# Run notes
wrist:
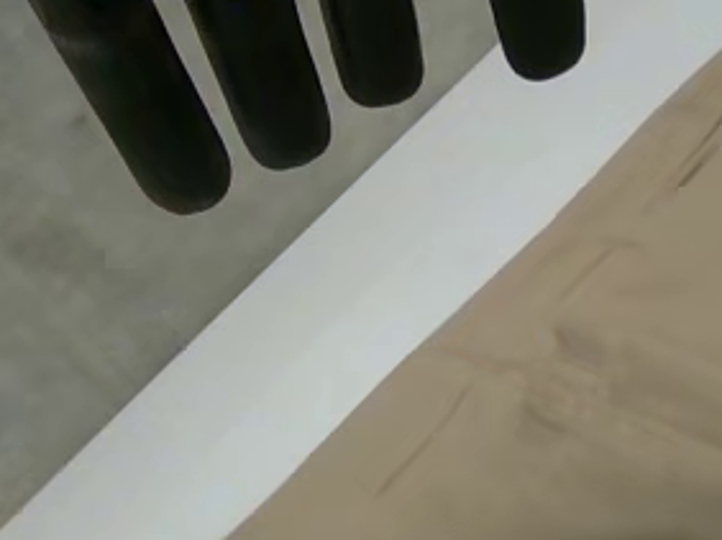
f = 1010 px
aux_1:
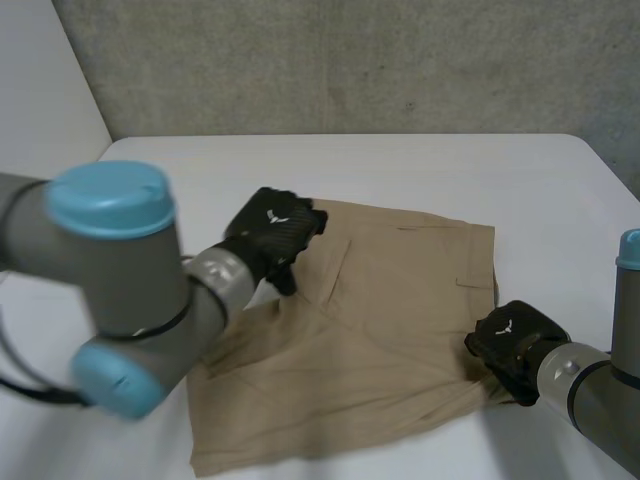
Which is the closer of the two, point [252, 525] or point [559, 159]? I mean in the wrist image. point [252, 525]
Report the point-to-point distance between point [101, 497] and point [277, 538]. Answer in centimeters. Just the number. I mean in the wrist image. 20.0
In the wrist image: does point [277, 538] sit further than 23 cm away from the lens Yes.
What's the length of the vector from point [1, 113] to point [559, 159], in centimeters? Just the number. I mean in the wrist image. 34.3
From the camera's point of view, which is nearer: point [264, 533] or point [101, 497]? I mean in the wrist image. point [264, 533]
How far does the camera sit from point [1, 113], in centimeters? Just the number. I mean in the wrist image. 65.5
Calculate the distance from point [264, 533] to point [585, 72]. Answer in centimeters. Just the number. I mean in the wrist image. 36.5
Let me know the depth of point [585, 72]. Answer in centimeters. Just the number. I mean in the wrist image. 63.8
